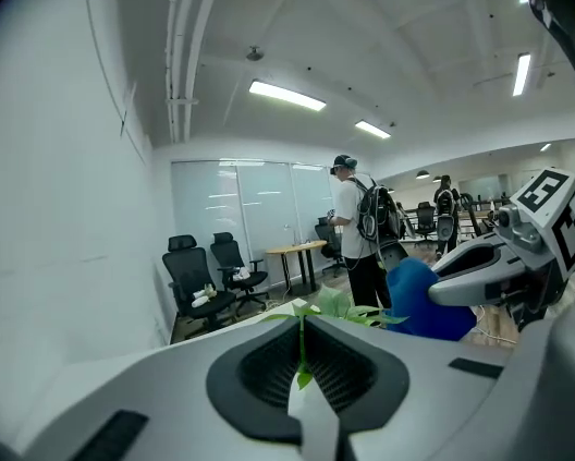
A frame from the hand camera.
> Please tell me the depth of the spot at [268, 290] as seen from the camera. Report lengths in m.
2.821 metres
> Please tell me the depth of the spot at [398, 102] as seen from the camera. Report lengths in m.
2.927 metres
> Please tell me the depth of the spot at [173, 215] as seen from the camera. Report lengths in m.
2.204 metres
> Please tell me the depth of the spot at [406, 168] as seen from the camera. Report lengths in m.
3.922 metres
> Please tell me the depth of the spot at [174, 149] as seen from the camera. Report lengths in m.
2.212 metres
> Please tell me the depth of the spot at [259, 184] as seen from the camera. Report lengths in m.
2.961 metres
